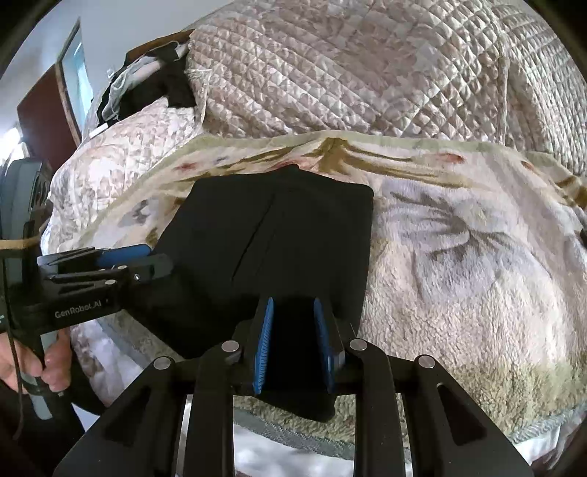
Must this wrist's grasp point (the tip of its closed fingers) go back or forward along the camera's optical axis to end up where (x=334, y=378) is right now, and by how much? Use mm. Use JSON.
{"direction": "back", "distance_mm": 64}

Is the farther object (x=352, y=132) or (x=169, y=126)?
(x=169, y=126)

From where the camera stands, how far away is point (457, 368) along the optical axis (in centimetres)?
8.5

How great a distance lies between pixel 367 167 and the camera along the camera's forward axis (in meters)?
0.290

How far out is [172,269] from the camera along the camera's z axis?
0.164 metres

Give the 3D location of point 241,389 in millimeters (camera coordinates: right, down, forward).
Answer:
(-16, 46, 61)

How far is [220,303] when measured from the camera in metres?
0.137

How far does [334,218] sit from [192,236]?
0.120 metres

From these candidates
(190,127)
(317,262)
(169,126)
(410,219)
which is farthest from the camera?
(190,127)

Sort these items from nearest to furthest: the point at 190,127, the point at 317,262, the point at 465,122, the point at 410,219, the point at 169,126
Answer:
1. the point at 317,262
2. the point at 410,219
3. the point at 465,122
4. the point at 169,126
5. the point at 190,127

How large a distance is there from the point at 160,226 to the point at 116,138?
33.0cm

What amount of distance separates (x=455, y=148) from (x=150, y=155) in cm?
65.0

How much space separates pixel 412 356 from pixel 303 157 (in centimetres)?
30.3

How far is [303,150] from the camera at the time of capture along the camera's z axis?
1.146ft

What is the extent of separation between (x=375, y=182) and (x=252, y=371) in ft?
0.816

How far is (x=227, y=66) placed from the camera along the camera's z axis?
0.449 m

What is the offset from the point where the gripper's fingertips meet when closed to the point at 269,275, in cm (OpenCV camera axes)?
(-1.5, -1.8, 1.2)

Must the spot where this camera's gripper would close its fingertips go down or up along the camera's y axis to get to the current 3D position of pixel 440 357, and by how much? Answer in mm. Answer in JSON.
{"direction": "down", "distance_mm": 25}

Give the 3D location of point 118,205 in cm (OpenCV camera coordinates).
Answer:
(-33.9, -7.9, 34.0)

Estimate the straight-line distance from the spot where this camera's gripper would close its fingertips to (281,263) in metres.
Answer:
0.031

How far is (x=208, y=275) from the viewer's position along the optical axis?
0.502ft

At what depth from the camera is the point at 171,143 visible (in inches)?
18.98

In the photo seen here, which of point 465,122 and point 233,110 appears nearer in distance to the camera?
point 465,122

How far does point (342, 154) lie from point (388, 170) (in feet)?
0.293

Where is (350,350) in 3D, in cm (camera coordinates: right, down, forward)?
(2.1, 3.7, 7.3)

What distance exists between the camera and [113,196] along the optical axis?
0.365m
